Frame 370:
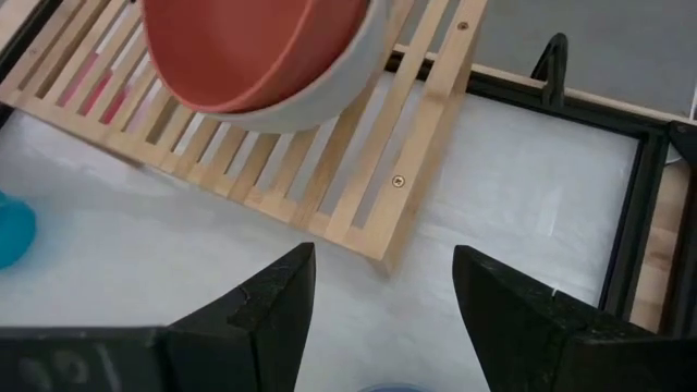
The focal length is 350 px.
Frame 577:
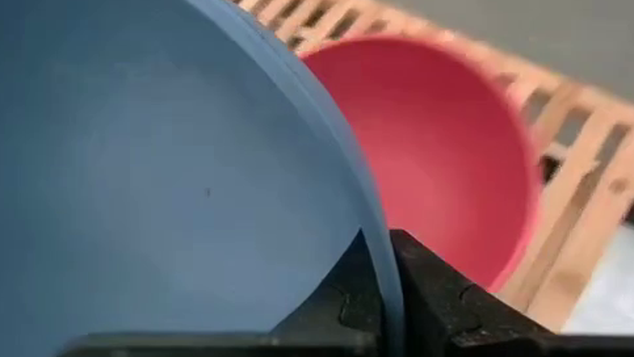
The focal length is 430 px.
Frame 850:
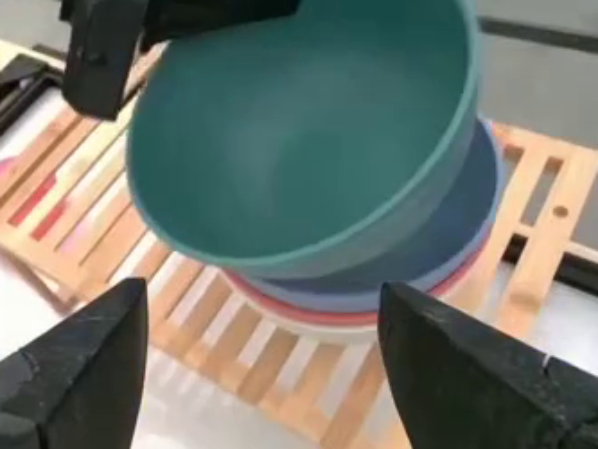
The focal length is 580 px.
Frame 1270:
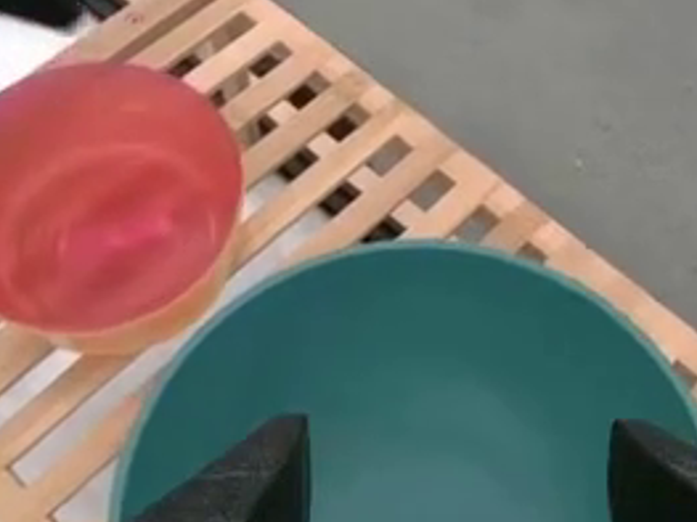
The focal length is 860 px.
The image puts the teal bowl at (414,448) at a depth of 26.6 cm.
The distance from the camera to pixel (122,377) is 40.9 cm.
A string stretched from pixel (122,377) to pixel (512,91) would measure 141.0 cm.
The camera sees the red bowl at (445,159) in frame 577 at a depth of 22.1 cm.
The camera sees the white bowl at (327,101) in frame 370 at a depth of 20.2 cm.
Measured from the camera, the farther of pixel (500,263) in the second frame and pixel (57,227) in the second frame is pixel (500,263) in the second frame.
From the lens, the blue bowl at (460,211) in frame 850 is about 27.9 cm away.
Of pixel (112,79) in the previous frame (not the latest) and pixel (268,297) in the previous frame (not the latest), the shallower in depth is pixel (112,79) in the previous frame (not the latest).
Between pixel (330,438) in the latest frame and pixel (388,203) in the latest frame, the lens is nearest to pixel (330,438) in the latest frame.
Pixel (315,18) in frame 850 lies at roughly 29.6 cm from the camera.
